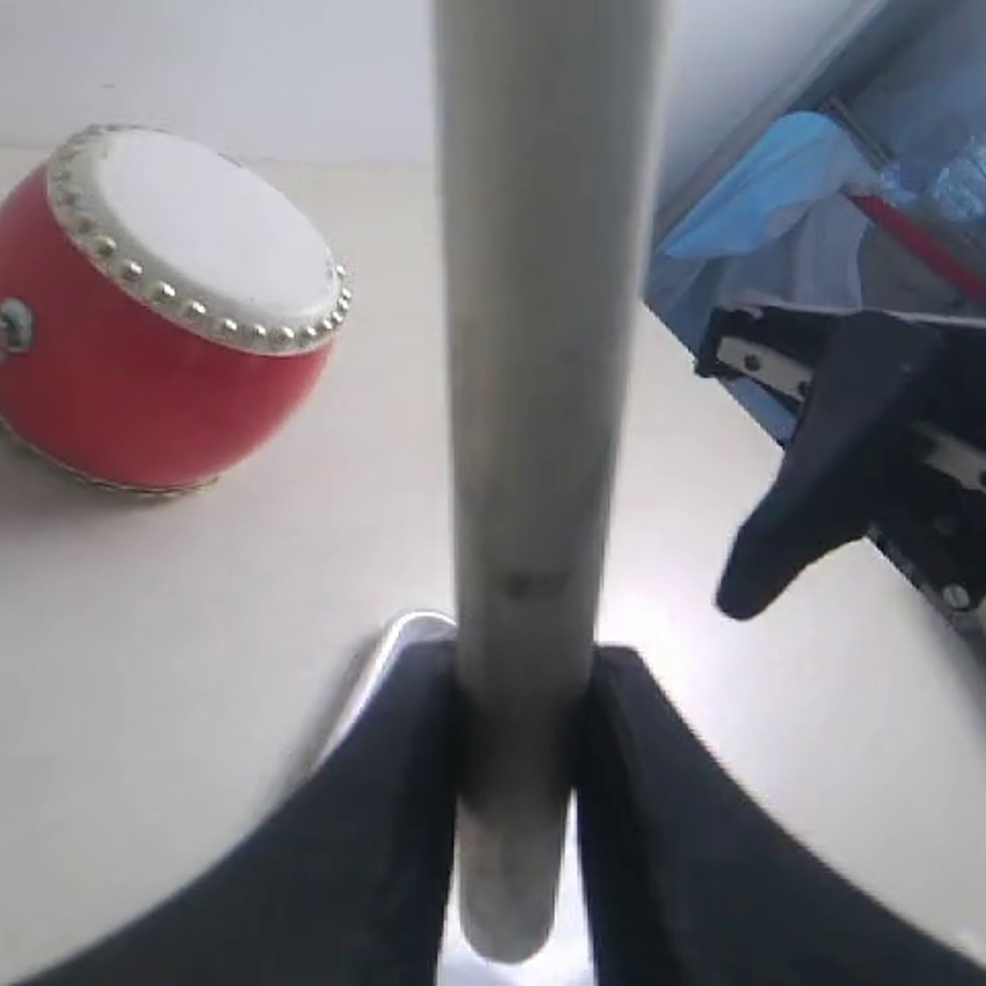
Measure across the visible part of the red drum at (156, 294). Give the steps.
Real size: about 14.3 cm
Opposite edges: (64, 465), (230, 160)
Size in pixels = sqrt((230 - 64)^2 + (465 - 160)^2) = 347 px
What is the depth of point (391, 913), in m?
0.067
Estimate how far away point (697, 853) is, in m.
0.075
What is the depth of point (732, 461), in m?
0.869
